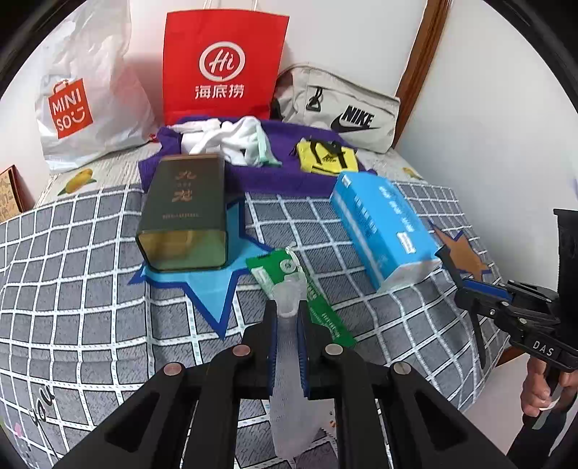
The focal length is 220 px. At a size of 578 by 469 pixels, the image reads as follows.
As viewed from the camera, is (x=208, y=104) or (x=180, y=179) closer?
(x=180, y=179)

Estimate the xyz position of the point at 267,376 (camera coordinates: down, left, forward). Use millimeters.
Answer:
(45, 6, 70)

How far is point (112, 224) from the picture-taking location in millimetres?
204

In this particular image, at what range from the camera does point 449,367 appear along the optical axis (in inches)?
7.00

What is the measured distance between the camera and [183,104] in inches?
13.14

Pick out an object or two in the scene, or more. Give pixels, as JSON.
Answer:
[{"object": "checked bedcover", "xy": [72, 288]}]

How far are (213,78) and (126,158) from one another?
0.719 ft

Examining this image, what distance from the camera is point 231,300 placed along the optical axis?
19.4cm

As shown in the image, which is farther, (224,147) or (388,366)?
(224,147)

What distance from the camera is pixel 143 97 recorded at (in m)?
0.275

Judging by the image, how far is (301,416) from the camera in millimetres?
99

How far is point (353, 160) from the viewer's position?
13.78 inches

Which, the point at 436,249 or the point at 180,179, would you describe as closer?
the point at 180,179

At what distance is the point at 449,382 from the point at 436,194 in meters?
0.414

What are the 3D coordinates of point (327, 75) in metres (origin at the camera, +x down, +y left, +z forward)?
(-0.393, -0.094, 0.376)

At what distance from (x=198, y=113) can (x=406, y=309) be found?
48.8cm

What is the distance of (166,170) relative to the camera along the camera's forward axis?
0.197 metres

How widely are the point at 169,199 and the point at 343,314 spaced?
19.5 centimetres
